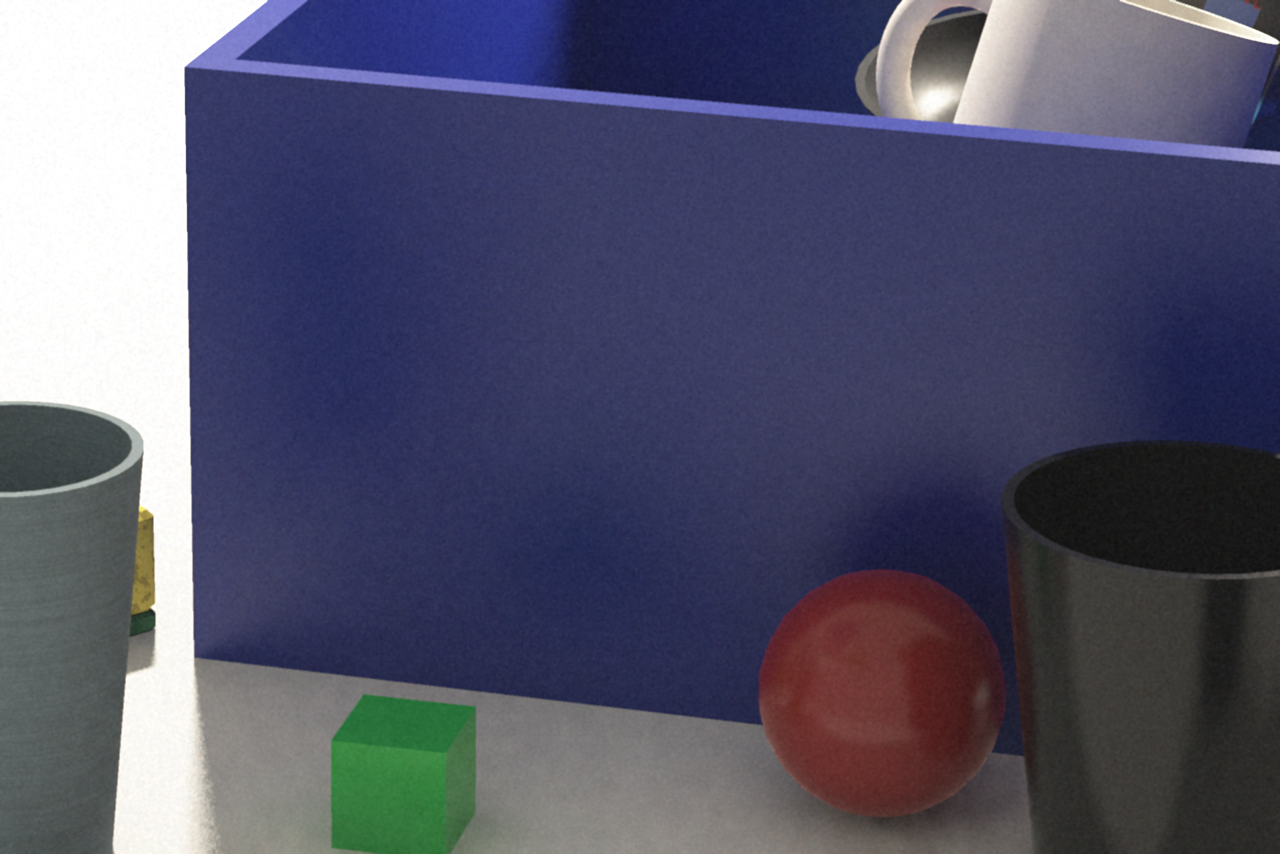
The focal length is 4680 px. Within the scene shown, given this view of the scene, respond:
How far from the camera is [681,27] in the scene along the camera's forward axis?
1.61 meters

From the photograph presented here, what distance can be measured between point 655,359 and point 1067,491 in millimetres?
130

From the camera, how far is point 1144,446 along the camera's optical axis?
45.86 inches

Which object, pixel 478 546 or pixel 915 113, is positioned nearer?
pixel 478 546

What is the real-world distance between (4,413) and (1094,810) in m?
0.29

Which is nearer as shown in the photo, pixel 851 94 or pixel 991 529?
pixel 991 529

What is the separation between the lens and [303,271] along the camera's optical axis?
1.25 m

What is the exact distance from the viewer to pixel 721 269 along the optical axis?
121.9cm

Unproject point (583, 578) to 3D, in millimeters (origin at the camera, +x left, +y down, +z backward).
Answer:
(15, 41, -1259)

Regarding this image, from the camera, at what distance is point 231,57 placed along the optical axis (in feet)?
4.09

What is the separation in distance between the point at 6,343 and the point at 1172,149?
0.49 meters

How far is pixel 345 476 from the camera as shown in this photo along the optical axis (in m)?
1.27

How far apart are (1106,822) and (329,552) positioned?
0.26 meters

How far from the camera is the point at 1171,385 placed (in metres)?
1.20

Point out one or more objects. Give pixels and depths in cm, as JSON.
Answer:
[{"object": "block", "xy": [403, 776], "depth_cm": 117.3}]

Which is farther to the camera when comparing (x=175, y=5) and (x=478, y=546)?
(x=175, y=5)

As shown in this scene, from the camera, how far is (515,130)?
122.0 cm

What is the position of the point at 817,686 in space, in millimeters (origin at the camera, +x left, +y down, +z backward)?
(-45, 65, -1177)
